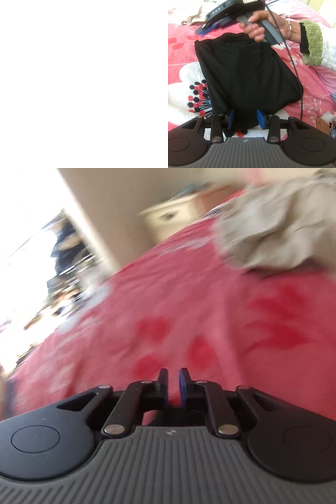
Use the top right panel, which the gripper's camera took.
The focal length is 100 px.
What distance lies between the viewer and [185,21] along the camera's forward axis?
31.7 cm

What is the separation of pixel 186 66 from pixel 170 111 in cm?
11.3

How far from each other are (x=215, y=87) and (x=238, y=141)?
10.8 centimetres

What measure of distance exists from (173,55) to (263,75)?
243 mm

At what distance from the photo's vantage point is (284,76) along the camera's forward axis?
0.208m

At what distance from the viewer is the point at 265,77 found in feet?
0.638

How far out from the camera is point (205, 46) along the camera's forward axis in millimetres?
195

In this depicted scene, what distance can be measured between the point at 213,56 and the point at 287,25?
0.173 metres

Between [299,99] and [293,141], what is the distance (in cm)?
17.3

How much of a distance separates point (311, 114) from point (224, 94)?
0.225 m

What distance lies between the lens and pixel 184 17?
320 millimetres

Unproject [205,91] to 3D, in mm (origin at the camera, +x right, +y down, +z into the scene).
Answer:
(-83, 13, 157)

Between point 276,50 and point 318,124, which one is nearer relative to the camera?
point 318,124

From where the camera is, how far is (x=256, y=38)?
7.69 inches

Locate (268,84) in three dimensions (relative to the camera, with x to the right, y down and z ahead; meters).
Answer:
(0.032, 0.001, 0.188)

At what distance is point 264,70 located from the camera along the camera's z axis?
0.680ft

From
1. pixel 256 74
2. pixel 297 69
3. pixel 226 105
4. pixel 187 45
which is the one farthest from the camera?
pixel 297 69

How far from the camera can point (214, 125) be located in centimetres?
7.4

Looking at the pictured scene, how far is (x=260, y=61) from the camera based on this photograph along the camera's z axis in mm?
218

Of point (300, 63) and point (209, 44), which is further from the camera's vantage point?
point (300, 63)

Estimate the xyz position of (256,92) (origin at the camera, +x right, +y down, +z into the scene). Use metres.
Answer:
(0.008, 0.014, 0.167)

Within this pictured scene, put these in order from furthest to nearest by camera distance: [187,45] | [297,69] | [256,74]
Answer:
1. [297,69]
2. [187,45]
3. [256,74]

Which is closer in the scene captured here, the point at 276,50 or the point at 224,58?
the point at 224,58
